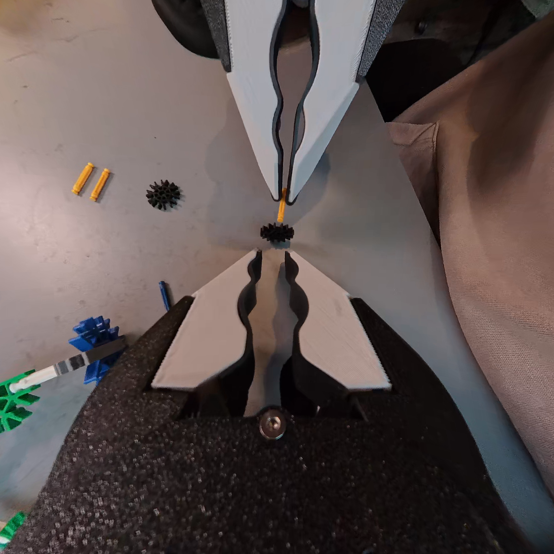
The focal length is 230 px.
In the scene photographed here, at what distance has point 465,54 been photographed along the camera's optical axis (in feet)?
4.284

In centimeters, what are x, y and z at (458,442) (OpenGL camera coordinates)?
(4.1, -3.8, -5.3)

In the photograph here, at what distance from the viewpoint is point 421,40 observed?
32.6 centimetres

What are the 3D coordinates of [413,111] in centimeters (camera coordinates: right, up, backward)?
(13.3, 16.1, -22.6)

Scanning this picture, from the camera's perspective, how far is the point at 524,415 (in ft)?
0.441

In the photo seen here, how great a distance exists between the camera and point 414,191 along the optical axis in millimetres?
203

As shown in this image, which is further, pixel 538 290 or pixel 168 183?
pixel 168 183

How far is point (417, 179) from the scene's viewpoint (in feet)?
0.676

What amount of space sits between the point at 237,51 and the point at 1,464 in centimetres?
23.9

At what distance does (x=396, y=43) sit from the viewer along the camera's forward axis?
319 millimetres

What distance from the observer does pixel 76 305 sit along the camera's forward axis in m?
0.147

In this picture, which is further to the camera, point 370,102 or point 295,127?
point 370,102

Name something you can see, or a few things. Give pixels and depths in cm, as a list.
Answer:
- black gear (277, 232): 15.4 cm
- grey table (120, 105): 18.7 cm

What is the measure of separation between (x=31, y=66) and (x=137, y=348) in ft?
0.901

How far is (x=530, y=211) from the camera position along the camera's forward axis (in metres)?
0.129

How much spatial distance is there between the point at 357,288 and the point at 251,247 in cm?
8.0

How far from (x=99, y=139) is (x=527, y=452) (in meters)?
0.362

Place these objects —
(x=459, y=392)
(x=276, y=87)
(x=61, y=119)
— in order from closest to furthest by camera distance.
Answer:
(x=276, y=87) → (x=459, y=392) → (x=61, y=119)
